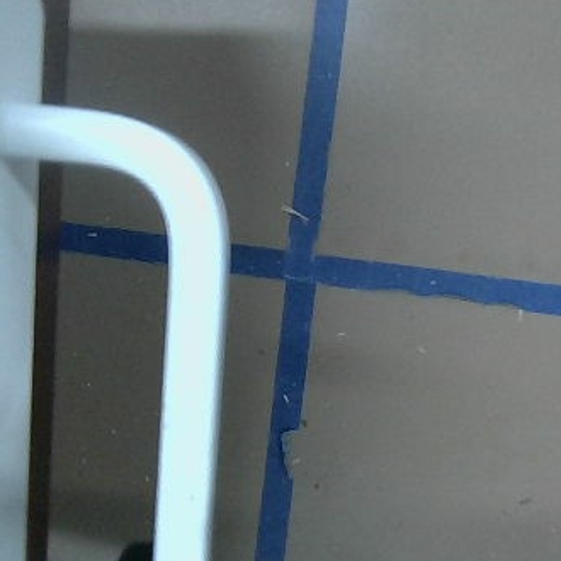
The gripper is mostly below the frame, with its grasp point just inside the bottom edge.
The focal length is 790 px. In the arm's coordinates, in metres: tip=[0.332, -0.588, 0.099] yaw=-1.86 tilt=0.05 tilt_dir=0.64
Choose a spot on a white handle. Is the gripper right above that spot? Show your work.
White handle: pixel (2, 135)
Spot straight below the gripper: (403, 422)
Error right in the image ≈ -0.065 m
Error up in the image ≈ 0.083 m
Image right, in the arm's axes = (cos(yaw), sin(yaw)) = (cos(-1.86), sin(-1.86)) = (-0.285, -0.958)
Image up, in the arm's axes = (-sin(yaw), cos(yaw)) = (0.958, -0.285)
Move = error right * image right + error up * image up = -0.065 * (-0.285, -0.958) + 0.083 * (0.958, -0.285) = (0.098, 0.039) m
New position = tip + move = (0.332, -0.588) + (0.098, 0.039) = (0.430, -0.549) m
Distance to move = sqrt(0.098^2 + 0.039^2) = 0.105 m
Lined up (within 0.02 m)? 0.105 >= 0.02, so no
